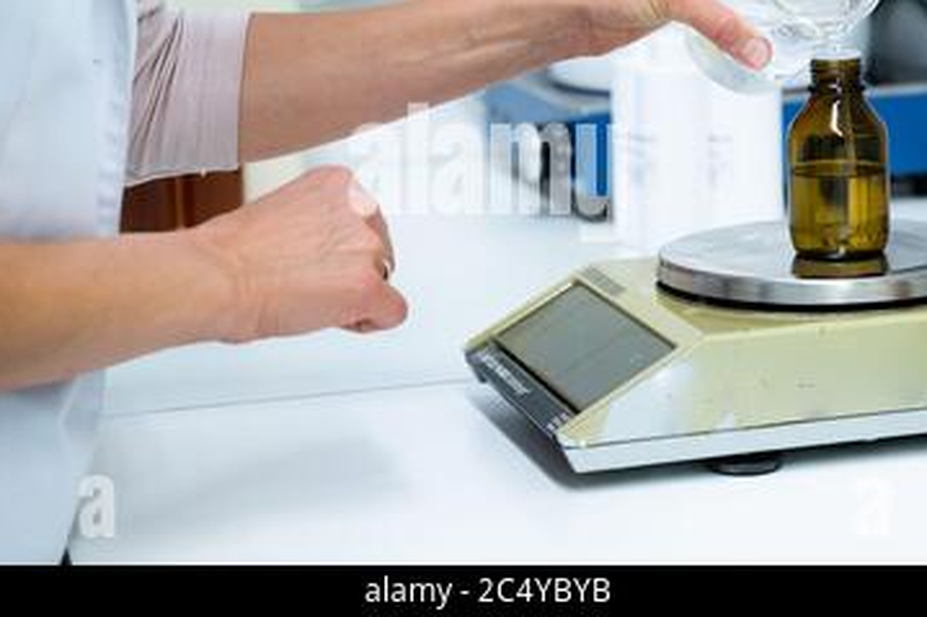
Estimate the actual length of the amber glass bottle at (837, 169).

0.11 meters

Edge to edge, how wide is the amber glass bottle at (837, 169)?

0.05 meters

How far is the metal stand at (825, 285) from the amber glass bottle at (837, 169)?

0.07 meters

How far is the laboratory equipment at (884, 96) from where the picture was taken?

2.18 meters

